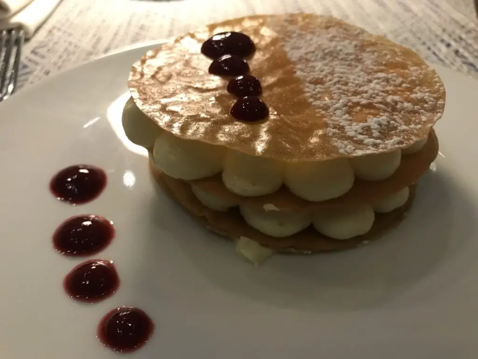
true width of the layered pastry dessert at [287, 131] ... 9.7 centimeters
the crisp pastry disc at [298, 90] z distance from camera ... 23.3 centimeters
distance between the crisp pastry disc at [298, 90] and the white cream layer at [256, 168] ... 3.3 centimeters
true length of the crisp pastry disc at [298, 90] ... 10.0 centimeters
